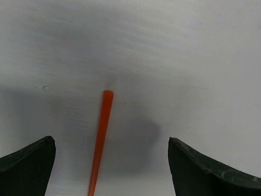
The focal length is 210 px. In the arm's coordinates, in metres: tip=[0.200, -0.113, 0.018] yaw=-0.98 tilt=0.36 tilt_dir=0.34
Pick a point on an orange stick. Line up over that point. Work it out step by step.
Orange stick: at (99, 148)
Where the gripper would land: (109, 130)
Error right in the image: about -0.008 m
Error up in the image: about -0.017 m
Image right, in the arm's axes = (cos(yaw), sin(yaw)) = (cos(-0.98), sin(-0.98)) = (0.557, -0.830)
Image up, in the arm's axes = (-sin(yaw), cos(yaw)) = (0.830, 0.557)
Move = error right * image right + error up * image up = -0.008 * (0.557, -0.830) + (-0.017) * (0.830, 0.557) = (-0.019, -0.003) m
New position = tip + move = (0.200, -0.113) + (-0.019, -0.003) = (0.181, -0.116) m
Length of the move = sqrt((-0.019)^2 + (-0.003)^2) = 0.019 m
Lined up before the move (within 0.02 m)? 0.019 < 0.02, so yes
